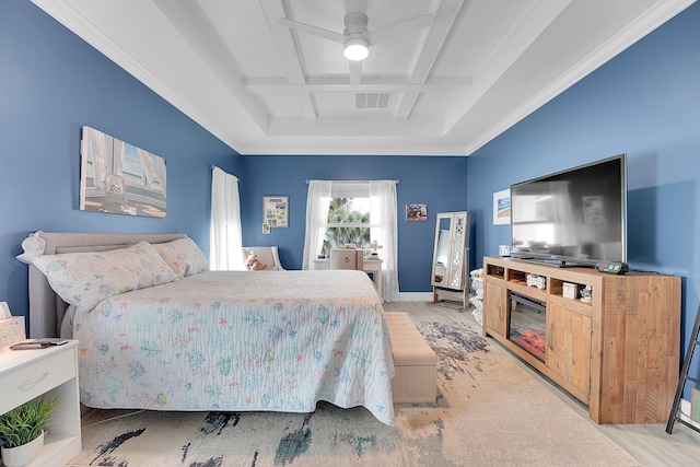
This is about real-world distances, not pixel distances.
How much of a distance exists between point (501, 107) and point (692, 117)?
5.87 feet

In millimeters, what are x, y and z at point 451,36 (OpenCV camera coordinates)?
(839, -1633, 2520)

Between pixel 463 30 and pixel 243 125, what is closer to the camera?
pixel 463 30

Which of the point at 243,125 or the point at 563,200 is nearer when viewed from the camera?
the point at 563,200

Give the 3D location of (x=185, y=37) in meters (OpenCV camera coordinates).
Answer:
(-1.19, -1.42, 2.20)

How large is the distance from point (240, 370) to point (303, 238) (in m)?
3.49

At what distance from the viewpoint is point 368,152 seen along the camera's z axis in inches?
199

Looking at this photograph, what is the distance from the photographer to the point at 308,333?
173 centimetres

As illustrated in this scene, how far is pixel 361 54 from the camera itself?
7.68ft

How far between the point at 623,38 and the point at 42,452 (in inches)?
163

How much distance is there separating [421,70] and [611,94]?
154 cm

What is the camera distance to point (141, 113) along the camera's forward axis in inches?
103

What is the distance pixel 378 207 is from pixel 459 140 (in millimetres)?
1618

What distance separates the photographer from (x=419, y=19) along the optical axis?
6.87ft

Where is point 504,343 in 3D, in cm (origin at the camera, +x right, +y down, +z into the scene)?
(150, 107, 294)

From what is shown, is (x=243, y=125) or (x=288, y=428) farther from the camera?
(x=243, y=125)

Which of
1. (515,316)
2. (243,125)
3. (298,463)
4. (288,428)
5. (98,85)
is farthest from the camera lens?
(243,125)

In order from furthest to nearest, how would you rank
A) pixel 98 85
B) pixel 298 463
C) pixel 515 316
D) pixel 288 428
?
1. pixel 515 316
2. pixel 98 85
3. pixel 288 428
4. pixel 298 463

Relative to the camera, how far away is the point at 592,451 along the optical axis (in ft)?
5.21

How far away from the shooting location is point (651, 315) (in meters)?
1.80

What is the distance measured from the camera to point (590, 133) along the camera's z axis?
2504mm

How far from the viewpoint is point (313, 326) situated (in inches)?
68.0

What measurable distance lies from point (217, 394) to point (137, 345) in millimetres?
525
